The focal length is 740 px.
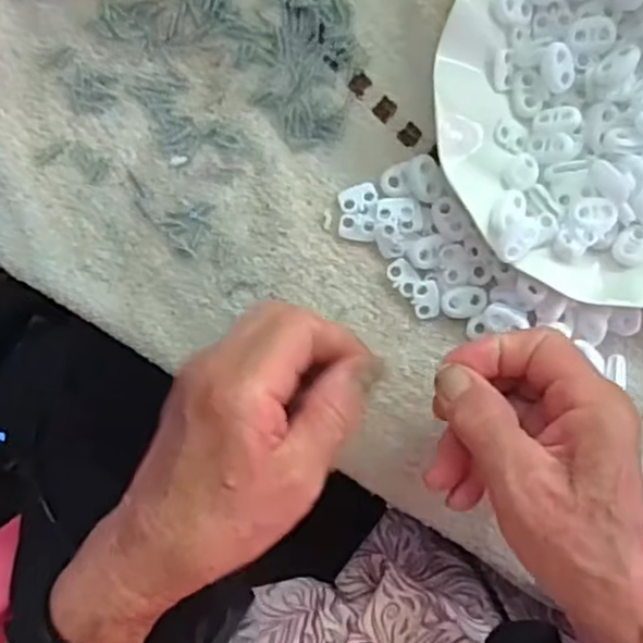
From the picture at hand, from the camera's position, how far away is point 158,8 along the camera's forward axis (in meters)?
0.356

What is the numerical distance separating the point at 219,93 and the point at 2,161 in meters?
0.105

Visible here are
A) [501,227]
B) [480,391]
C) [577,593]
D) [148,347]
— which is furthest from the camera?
[148,347]

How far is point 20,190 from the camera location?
35.9 cm

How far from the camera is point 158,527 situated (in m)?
0.278

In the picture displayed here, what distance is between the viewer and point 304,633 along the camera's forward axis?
0.343m

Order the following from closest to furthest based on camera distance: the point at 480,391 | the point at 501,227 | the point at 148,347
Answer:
the point at 480,391
the point at 501,227
the point at 148,347

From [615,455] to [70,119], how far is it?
0.285 metres

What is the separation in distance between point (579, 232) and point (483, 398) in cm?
9.5

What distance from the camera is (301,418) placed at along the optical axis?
29.8 cm

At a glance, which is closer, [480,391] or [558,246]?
[480,391]

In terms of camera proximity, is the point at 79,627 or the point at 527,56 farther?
the point at 527,56

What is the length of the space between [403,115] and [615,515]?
0.206 meters

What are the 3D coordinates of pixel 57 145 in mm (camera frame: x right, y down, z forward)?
(-123, -82, 359)

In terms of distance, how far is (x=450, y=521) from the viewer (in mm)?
366

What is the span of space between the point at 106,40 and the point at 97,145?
4.8cm

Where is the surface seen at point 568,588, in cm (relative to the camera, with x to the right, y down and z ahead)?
(9.2, 9.9, 26.6)

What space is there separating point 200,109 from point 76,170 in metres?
0.065

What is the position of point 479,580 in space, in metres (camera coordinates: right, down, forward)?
(0.091, 0.149, 0.416)

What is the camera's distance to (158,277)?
0.364 metres

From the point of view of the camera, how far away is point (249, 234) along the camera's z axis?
36.0cm

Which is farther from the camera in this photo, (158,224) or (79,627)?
(158,224)

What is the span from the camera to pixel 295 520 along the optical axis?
290 mm
